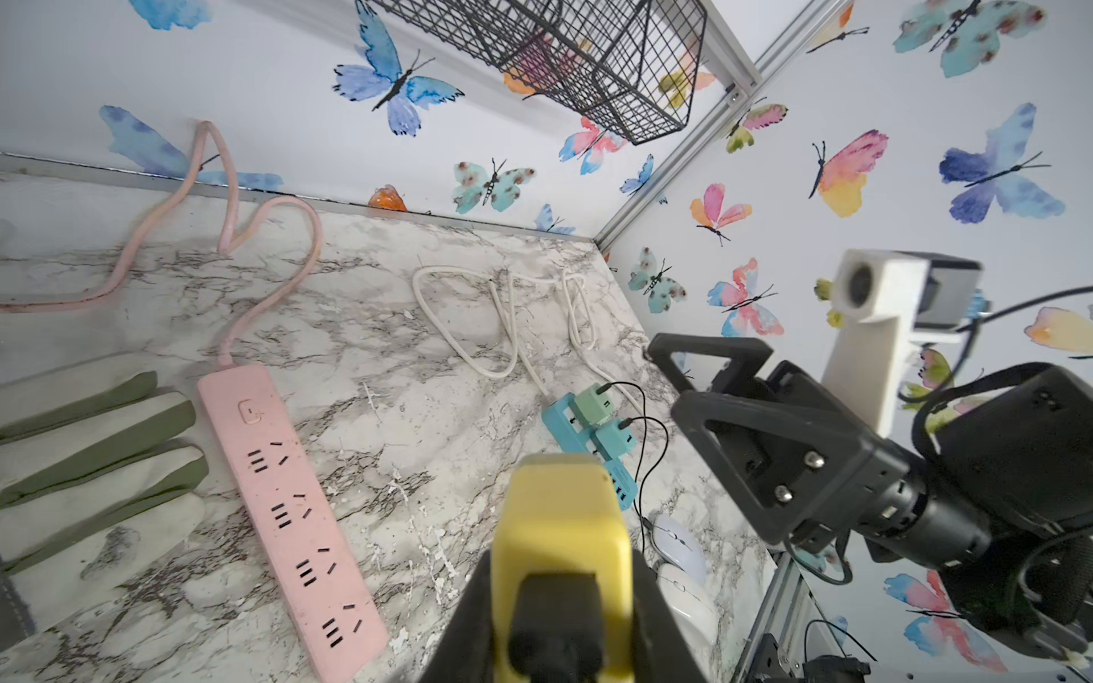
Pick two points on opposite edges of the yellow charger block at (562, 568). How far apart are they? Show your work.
True size ≈ 2.6 cm
Opposite edges: (491, 569), (631, 568)
Apparent size = √((631 - 491)² + (569 - 568)²) = 140 px
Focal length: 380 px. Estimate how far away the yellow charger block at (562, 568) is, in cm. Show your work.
Distance = focal length × true size / apparent size = 380 × 2.6 / 140 = 7.1 cm
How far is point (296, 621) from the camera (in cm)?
26.3
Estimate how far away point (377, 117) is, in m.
0.437
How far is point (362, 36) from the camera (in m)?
0.368
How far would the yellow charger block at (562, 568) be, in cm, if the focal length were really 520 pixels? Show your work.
Distance = focal length × true size / apparent size = 520 × 2.6 / 140 = 9.7 cm
